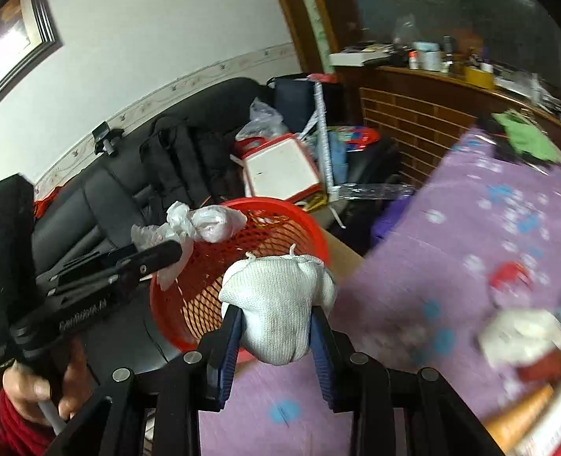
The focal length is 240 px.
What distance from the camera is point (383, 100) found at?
0.856 metres

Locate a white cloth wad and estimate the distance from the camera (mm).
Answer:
[277,304], 107 mm

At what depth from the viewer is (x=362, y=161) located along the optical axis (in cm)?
84.5

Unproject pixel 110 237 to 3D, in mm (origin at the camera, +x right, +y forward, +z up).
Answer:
(-725, 851, -24)

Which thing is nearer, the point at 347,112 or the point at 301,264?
the point at 301,264

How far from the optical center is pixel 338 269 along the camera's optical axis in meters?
0.419

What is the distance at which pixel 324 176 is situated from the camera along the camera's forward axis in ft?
2.639

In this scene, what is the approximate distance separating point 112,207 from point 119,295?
96.5 cm

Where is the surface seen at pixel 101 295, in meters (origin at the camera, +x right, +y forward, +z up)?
(-0.096, 0.100, -0.034)

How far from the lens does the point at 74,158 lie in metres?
0.829

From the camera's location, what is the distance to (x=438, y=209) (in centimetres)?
26.8

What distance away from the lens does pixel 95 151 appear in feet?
2.756

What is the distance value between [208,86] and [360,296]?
1309 mm

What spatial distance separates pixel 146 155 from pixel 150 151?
42 mm

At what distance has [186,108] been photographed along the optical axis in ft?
3.191

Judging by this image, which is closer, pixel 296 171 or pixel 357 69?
pixel 296 171

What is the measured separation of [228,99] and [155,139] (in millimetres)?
478

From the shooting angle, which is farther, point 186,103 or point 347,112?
point 347,112
